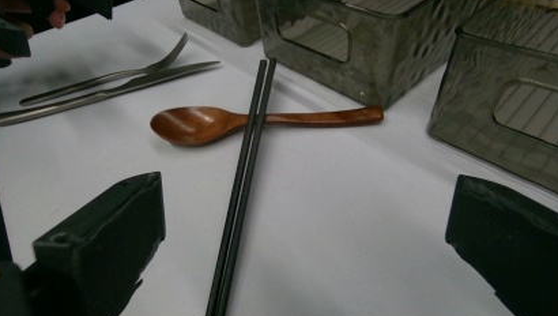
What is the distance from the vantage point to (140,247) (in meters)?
0.07

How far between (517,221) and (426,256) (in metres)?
0.10

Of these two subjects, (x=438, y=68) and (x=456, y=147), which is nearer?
(x=456, y=147)

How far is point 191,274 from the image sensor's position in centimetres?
16.6

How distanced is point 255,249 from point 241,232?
0.049ft

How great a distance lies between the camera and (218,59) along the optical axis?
0.33 metres

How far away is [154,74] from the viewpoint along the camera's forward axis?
313 millimetres

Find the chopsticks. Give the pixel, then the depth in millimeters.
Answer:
(241, 185), 199 millimeters

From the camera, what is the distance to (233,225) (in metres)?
0.18

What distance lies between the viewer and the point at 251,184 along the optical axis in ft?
0.67

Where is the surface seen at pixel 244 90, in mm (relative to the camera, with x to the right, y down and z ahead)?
(-33, -64, 281)

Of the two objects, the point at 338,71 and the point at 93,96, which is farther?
the point at 93,96

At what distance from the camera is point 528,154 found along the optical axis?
169mm

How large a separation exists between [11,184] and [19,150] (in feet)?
0.14

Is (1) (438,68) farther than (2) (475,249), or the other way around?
(1) (438,68)

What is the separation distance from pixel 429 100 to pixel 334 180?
113 mm

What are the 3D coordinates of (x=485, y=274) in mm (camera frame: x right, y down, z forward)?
(54, 30, 77)

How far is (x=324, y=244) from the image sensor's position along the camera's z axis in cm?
16.8
